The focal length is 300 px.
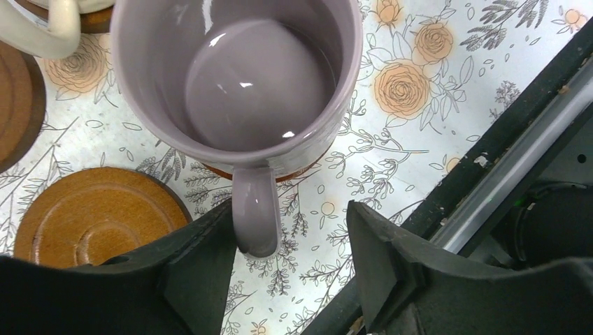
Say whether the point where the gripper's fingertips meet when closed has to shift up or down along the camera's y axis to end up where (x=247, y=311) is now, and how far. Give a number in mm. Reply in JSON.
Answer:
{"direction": "down", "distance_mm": 76}

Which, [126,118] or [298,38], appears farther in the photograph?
[126,118]

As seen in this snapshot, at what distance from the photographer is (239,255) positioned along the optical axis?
0.200 metres

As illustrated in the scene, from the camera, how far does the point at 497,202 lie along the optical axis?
8.14 inches

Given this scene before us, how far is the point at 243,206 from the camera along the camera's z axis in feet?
0.357

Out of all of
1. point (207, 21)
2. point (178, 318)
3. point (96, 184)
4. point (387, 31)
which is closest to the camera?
point (178, 318)

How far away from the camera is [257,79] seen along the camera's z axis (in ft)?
0.521

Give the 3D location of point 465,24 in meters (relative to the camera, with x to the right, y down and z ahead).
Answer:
(0.118, -0.104, 0.210)

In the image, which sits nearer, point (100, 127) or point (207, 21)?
point (207, 21)

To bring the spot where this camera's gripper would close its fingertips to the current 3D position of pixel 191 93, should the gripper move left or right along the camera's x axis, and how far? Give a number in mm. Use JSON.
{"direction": "left", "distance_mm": 53}

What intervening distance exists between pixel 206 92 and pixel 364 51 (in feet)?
0.371

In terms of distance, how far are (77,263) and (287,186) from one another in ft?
0.464

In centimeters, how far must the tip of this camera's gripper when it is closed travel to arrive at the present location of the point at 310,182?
5.6

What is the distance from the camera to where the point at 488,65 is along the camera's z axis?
210 mm

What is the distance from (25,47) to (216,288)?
14.9cm

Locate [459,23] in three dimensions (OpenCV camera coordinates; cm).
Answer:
(11.3, -10.4, 21.0)

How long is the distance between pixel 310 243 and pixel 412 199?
3.03 inches

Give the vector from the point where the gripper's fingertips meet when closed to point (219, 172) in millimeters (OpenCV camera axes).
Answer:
(-49, -17, 46)

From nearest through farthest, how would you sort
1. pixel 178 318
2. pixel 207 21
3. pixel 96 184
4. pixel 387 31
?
pixel 178 318
pixel 207 21
pixel 96 184
pixel 387 31

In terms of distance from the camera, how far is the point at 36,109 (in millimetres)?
188

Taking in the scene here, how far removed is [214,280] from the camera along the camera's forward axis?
0.343 feet

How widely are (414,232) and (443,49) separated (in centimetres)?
13.1

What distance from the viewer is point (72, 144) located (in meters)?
0.195

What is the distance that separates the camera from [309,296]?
0.663 feet

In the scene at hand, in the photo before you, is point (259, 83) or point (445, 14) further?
point (445, 14)

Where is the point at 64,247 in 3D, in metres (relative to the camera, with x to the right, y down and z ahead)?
(-0.147, 0.048, 0.187)

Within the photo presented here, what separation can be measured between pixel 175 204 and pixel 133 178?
0.101 ft
